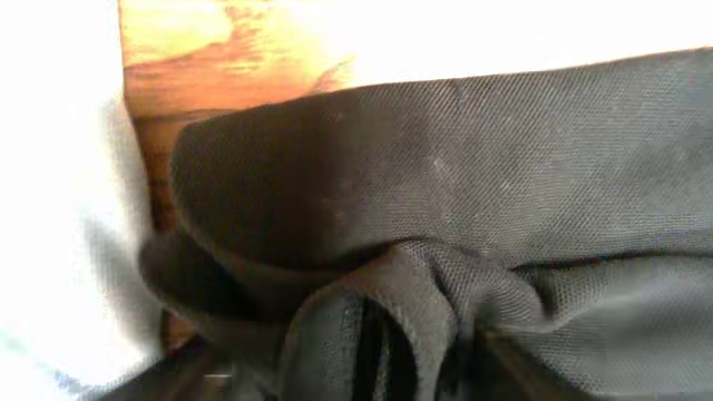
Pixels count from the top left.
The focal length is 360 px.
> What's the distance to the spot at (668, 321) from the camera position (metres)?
0.097 m
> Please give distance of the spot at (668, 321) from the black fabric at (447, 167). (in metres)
0.076 m
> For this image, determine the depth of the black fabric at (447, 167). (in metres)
0.086 m
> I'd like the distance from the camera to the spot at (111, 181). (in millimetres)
79 mm
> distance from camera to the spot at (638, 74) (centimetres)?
8.8 cm
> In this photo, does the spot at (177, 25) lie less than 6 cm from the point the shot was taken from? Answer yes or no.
No
